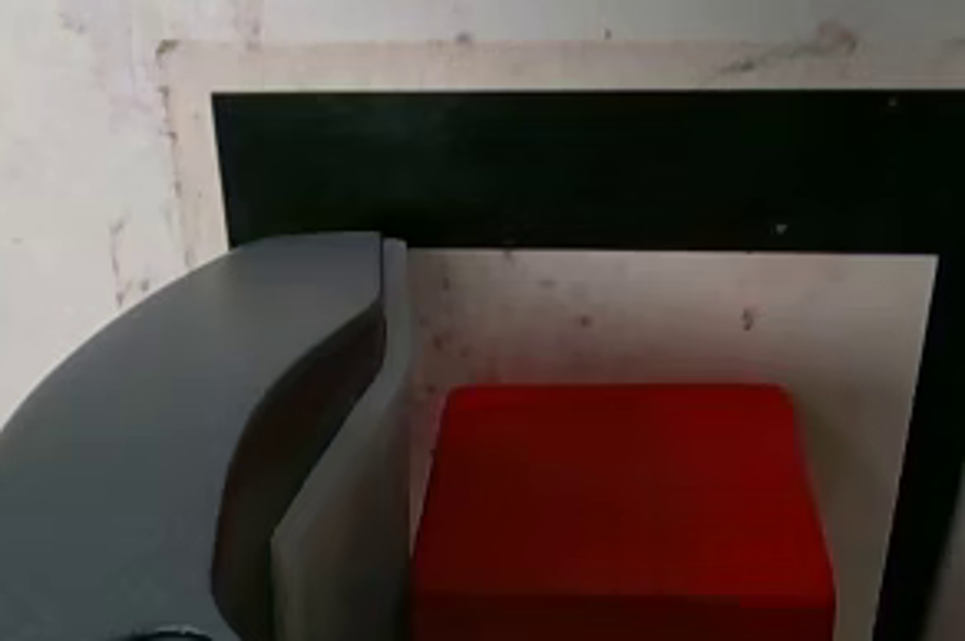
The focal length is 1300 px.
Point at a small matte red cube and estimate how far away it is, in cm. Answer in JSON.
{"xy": [622, 573], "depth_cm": 11.8}
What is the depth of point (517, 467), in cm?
13.5
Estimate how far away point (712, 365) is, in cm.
14.8
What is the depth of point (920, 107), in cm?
13.1
